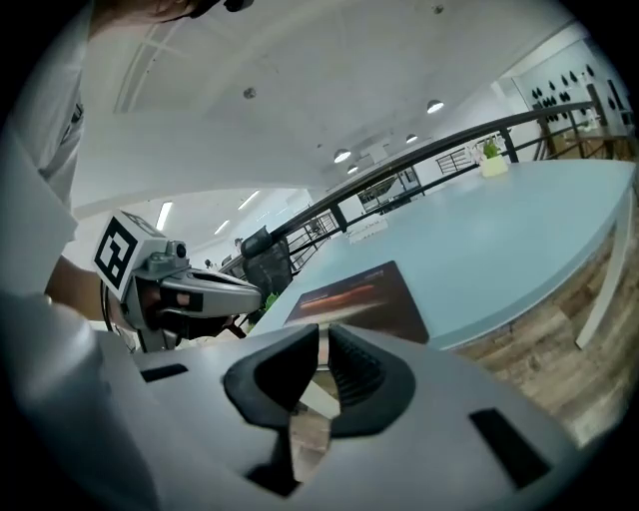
Which is further off, the spot at x=426, y=250 or the spot at x=274, y=255? Use a full sentence.

Checking the spot at x=426, y=250 against the spot at x=274, y=255, the farther from the camera turns out to be the spot at x=274, y=255.

Range to the spot at x=437, y=167? Use a full sentence.

From where the picture was taken, the spot at x=437, y=167 is about 545.7 centimeters away.

What's the range from the camera to the spot at x=334, y=112? Use a full sentence.

Seen from the camera, the spot at x=334, y=112 lies at a depth of 314.2 centimeters.

Where along the depth axis is the spot at x=243, y=183, counting from the camera? Tell me briefly.

The depth of the spot at x=243, y=183 is 246.0 centimeters.

How far from the camera would you say the spot at x=356, y=321 is? Use a full sentence.

The z-distance from the camera to the spot at x=356, y=321 is 19.4 centimeters.

